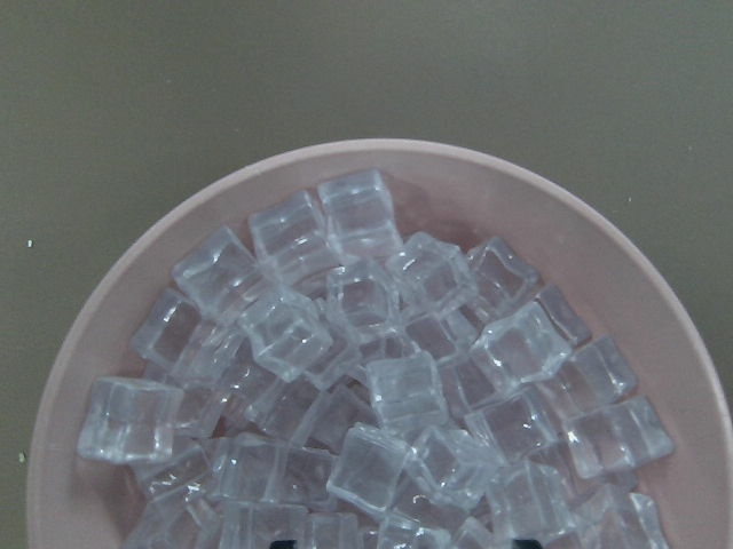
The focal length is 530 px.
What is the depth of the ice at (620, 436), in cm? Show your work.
Physical size ≈ 3.1 cm
Edge pixels: (573, 456), (659, 421)
Apparent size = √((659 - 573)² + (456 - 421)²) = 93 px
Depth = focal length · physical size / apparent size = 530 · 3.1 / 93 = 17.7 cm
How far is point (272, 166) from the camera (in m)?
0.156
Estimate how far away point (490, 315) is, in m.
0.190
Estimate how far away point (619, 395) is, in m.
0.183
